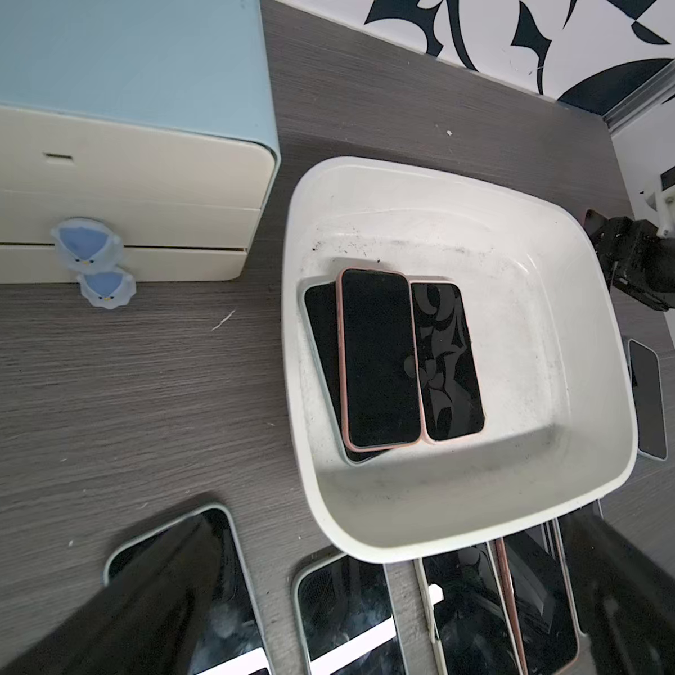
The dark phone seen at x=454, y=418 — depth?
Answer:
36.1 centimetres
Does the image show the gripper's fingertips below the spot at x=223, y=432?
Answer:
yes
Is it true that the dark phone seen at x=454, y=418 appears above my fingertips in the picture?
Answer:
yes
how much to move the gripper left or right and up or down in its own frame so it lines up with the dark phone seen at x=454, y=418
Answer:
6.9 centimetres to the right and 14.9 centimetres down
